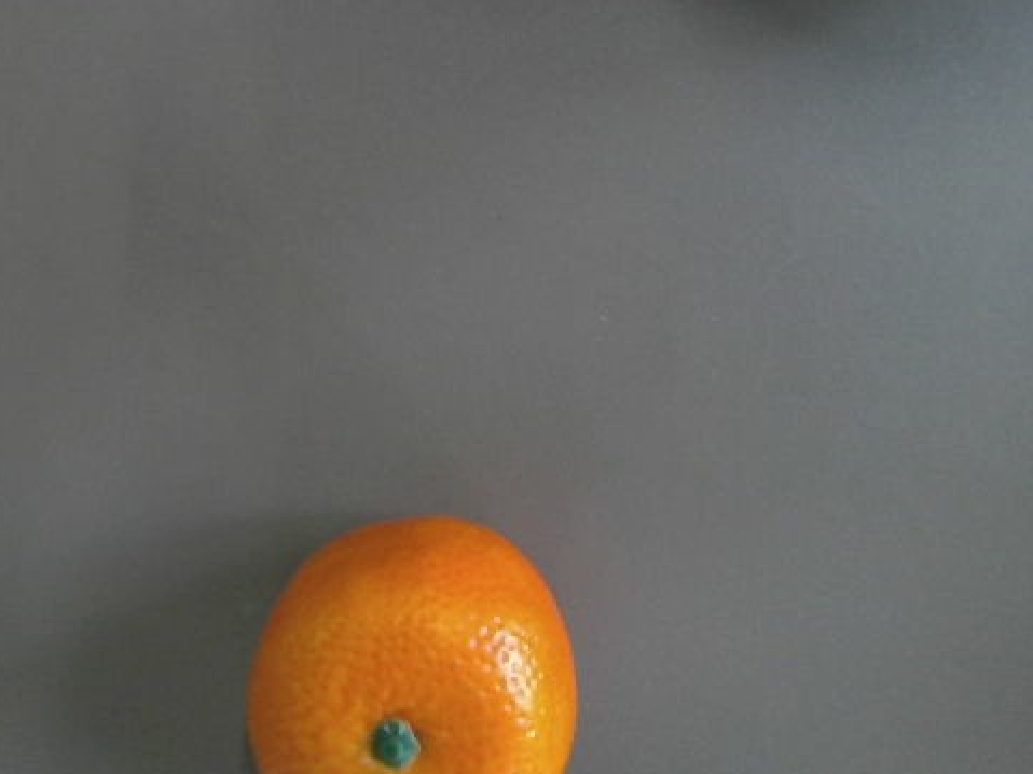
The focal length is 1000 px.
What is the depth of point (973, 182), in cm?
24.4
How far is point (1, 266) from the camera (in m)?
0.261
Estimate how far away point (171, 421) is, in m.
0.257
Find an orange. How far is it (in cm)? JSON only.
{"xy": [415, 669], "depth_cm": 19.8}
